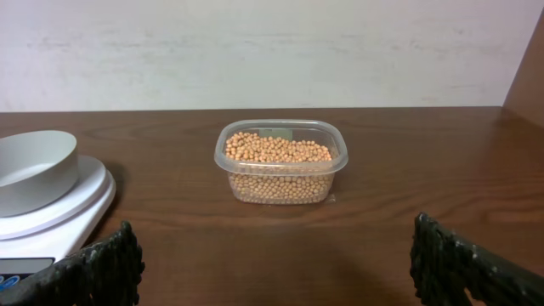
How far does pixel [492, 152] lie from the point of view of this shot (centimeters)? 45.9 cm.
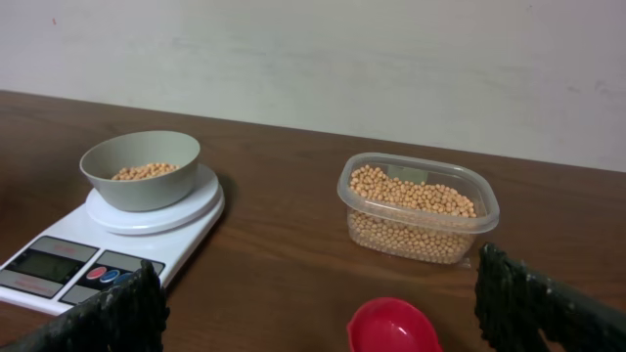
How far does pixel [504, 20] lie from the point of view of this shot (centimeters)? 48.2 cm.
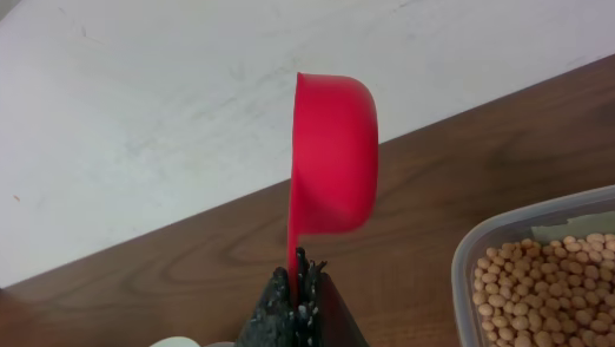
How far does pixel [484, 112] lie from the point of view of this shot (centimeters)? 42.5 cm.
